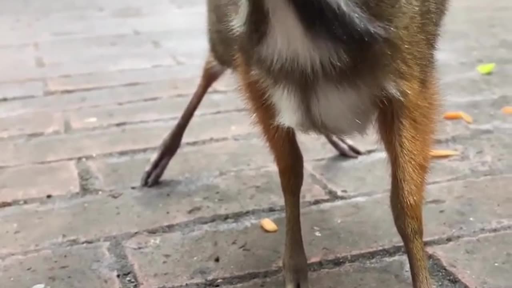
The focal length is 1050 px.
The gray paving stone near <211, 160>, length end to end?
0.225 meters end to end.

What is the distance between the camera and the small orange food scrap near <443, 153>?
Looks like 0.833 meters.

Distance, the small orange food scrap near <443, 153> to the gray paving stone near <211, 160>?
It's about 0.185 meters.

